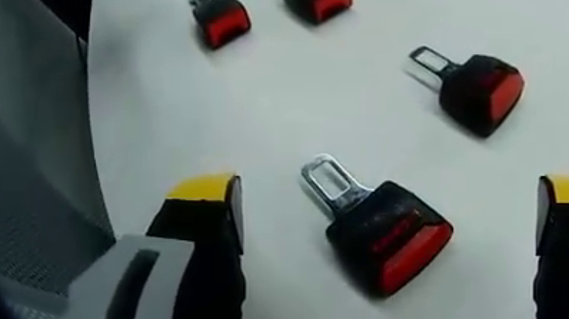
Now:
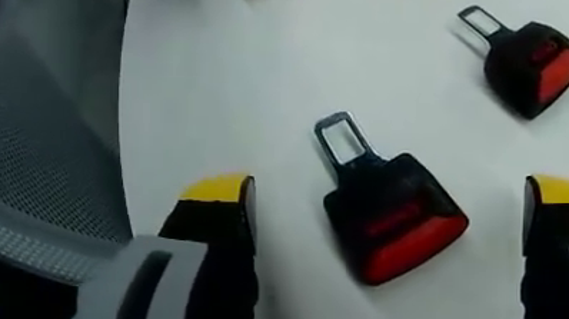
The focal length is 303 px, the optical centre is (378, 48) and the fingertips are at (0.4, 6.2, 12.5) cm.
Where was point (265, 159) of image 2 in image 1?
[260, 207]
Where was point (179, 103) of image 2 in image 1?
[162, 163]
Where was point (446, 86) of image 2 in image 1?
[408, 120]
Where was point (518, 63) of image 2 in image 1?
[469, 92]
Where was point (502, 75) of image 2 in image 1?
[456, 103]
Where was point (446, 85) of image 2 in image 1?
[408, 118]
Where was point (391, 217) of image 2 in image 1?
[388, 234]
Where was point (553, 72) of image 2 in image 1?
[501, 95]
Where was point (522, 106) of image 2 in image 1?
[477, 127]
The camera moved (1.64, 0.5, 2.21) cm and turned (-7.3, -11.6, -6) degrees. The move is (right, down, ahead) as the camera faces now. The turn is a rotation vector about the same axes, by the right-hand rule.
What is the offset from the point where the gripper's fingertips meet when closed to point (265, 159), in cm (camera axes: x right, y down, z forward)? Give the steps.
In image 1: (260, 207)
Lens distortion: too large to triangulate
Depth: about 15.4 cm
Right of the camera: about -6.4 cm
Down from the camera: about 6.3 cm
Offset = (right, down, depth) - fingertips = (-6.4, 6.3, 15.4) - (0.4, 6.2, 12.5) = (-6.8, 0.1, 2.9) cm
Would the fingertips close on that exact spot? no
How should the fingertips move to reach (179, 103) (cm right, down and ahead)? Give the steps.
In image 1: (162, 163)
Lens distortion: too large to triangulate
Depth: about 18.6 cm
Right of the camera: about -14.8 cm
Down from the camera: about 4.1 cm
Offset = (right, down, depth) - fingertips = (-14.8, 4.1, 18.6) - (0.4, 6.2, 12.5) = (-15.2, -2.1, 6.1) cm
Would the fingertips close on that exact spot? no
